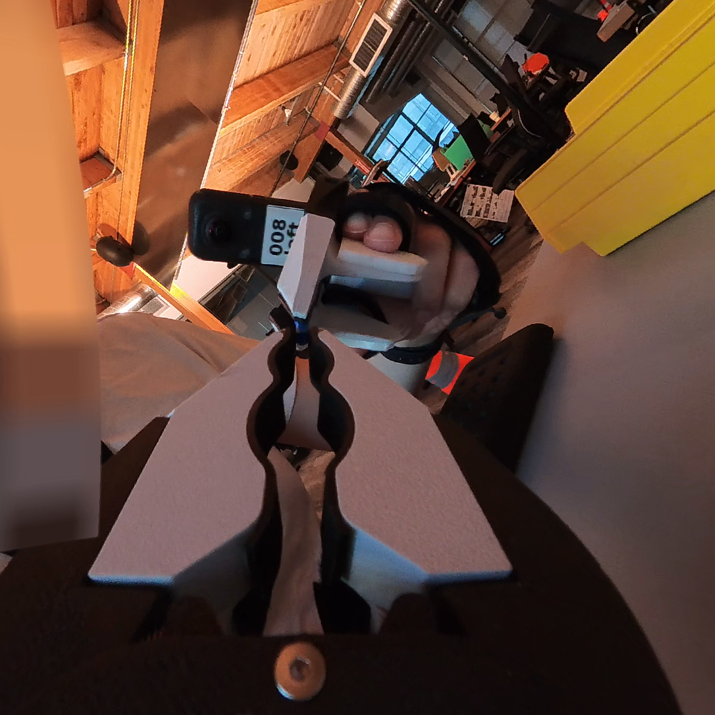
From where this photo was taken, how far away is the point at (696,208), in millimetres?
361 millimeters
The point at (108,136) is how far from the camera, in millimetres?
3766 millimeters
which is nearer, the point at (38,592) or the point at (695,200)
the point at (38,592)
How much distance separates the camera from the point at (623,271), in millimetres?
378 millimeters
